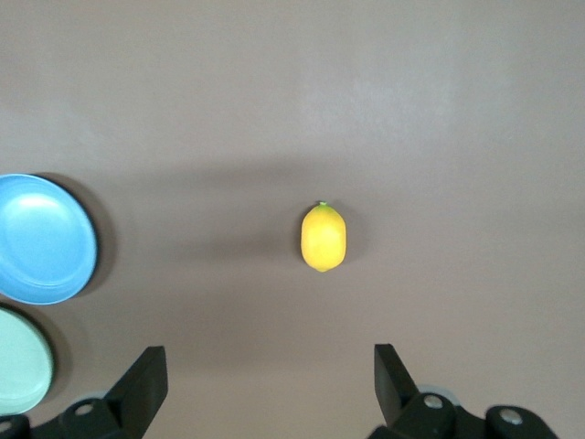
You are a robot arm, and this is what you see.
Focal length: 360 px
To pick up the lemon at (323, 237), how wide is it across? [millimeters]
60 millimeters
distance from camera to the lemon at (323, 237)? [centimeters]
44.6 centimeters
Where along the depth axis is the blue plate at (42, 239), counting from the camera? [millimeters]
528 millimeters
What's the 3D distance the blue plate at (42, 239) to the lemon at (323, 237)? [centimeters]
42.4 centimeters
